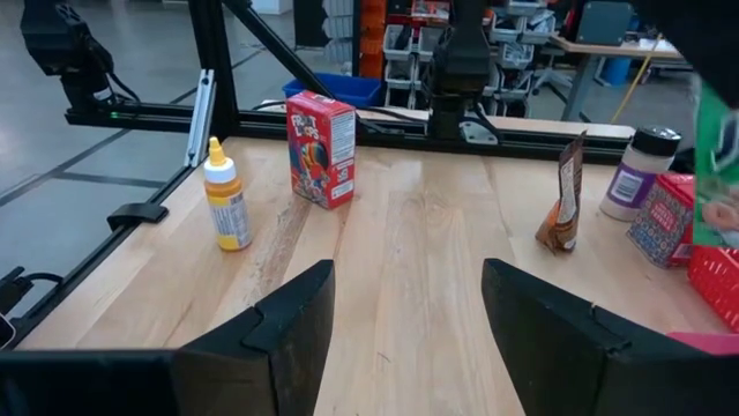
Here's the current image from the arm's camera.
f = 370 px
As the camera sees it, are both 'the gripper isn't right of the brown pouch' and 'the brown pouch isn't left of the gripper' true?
yes
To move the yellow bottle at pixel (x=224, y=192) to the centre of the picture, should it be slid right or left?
right
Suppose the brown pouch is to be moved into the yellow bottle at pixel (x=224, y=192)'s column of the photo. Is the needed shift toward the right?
no
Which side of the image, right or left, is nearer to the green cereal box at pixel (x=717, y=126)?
right
